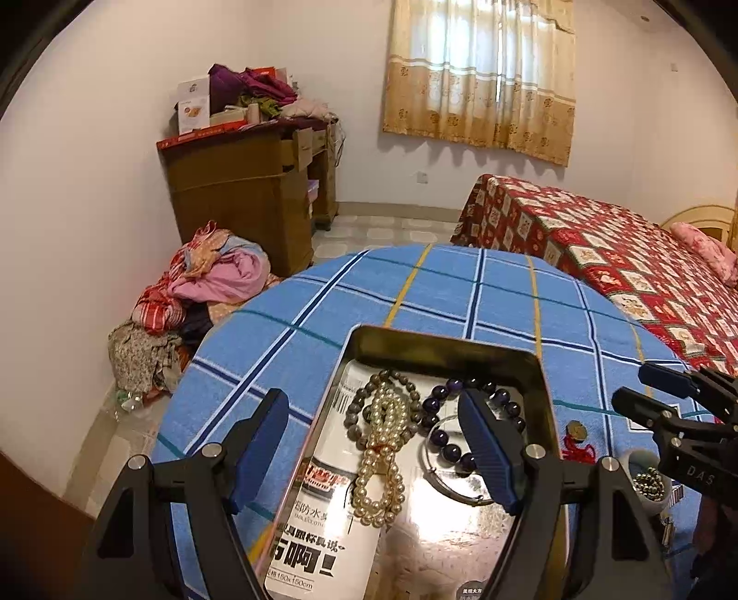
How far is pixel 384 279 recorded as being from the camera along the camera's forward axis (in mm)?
332

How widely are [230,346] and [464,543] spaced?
0.243 meters

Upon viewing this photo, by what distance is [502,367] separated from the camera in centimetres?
20.7

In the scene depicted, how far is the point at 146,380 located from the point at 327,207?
61.07 inches

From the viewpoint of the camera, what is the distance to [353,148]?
6.064ft

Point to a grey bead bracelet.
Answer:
(358, 406)

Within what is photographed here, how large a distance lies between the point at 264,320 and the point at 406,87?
6.633 ft

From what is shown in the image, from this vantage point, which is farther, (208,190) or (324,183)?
(324,183)

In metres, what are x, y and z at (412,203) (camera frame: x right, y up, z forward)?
(0.318, 0.912, 2.117)

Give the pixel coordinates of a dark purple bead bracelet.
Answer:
(443, 443)

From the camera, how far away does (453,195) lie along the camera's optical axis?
2.040 meters

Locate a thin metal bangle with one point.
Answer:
(455,489)

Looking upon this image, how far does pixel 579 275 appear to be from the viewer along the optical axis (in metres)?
0.486

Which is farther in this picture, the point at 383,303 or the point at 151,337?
the point at 151,337

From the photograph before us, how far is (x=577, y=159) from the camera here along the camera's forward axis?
159.4 cm

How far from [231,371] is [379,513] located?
0.525 feet

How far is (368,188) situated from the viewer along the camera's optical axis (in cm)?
206.1

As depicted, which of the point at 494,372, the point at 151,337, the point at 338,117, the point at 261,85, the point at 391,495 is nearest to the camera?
the point at 391,495

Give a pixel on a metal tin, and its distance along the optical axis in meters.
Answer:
(547,397), 0.162 meters

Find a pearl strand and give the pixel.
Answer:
(383,457)

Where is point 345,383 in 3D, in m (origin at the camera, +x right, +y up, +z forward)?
(-0.020, -0.050, 0.212)

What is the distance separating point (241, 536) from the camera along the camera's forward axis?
0.117m

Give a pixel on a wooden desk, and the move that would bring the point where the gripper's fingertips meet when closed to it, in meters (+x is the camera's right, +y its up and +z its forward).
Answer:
(249,199), offset (-0.490, 0.510, 0.859)
